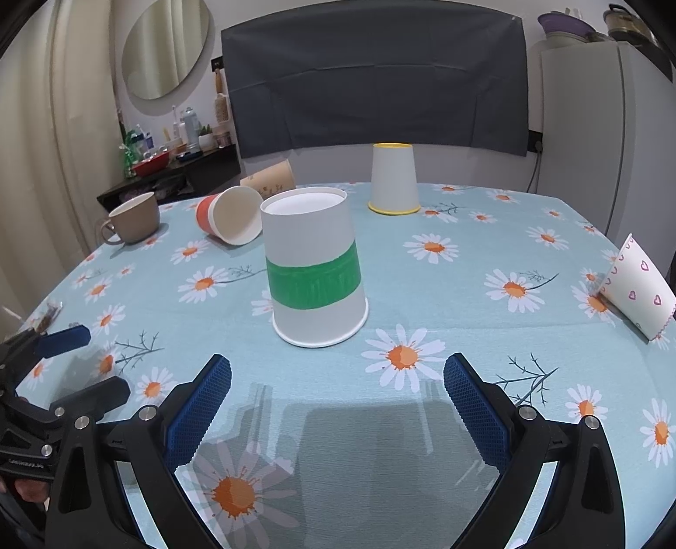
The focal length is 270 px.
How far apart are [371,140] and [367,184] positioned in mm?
527

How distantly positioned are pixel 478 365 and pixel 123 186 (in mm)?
1279

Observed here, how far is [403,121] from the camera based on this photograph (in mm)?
829

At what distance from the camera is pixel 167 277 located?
27.4cm

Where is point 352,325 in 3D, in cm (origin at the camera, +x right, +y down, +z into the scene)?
(1.0, 3.5, 18.4)

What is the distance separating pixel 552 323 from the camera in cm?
16.8

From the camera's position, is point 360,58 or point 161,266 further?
point 360,58

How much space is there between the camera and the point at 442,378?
148 mm

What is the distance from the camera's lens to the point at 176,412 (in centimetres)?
6.6

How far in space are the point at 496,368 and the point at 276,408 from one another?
0.141 metres

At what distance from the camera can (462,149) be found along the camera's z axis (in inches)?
33.30

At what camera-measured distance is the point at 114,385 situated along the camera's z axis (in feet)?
0.327

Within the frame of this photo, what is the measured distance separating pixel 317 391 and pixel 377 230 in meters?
0.214

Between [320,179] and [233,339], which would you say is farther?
[320,179]

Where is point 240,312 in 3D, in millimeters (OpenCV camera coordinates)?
(-82, 31, 215)

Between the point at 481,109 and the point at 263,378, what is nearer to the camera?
the point at 263,378

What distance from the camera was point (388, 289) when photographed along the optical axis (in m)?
0.225

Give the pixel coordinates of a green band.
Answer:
[313,271]
